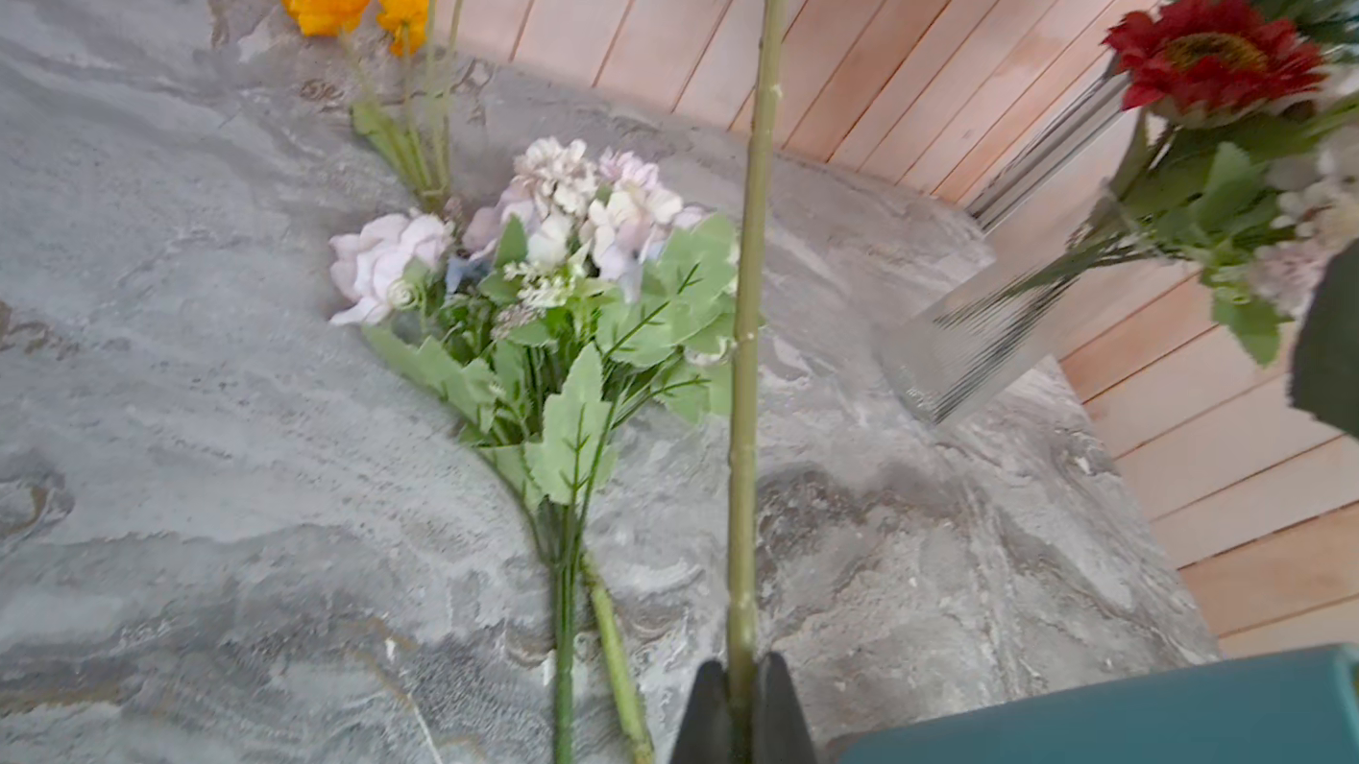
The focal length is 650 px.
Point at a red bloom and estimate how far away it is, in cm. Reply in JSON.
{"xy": [1202, 55], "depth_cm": 33.6}
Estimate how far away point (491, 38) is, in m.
0.483
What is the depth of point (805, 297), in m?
0.515
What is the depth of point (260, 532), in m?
0.239
